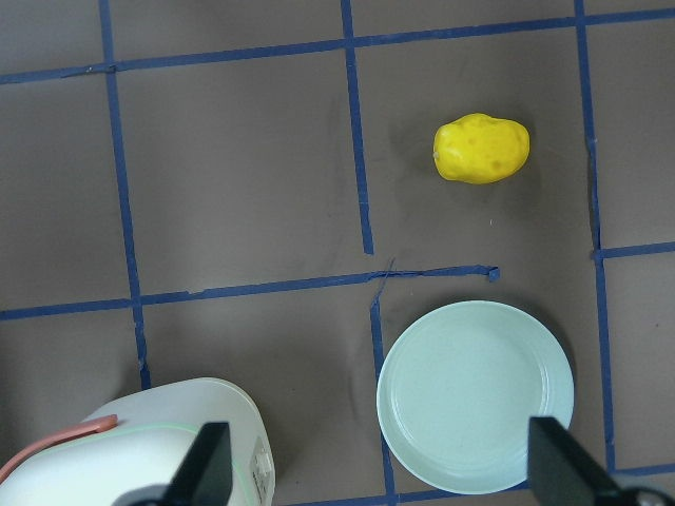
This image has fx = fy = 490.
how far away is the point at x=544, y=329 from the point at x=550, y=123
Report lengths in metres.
0.209
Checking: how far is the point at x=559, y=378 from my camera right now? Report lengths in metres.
0.502
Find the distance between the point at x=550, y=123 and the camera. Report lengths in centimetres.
49.9
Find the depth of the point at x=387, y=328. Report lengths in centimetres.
51.2
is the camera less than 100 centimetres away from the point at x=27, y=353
Yes.
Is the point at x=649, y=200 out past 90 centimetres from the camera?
No.
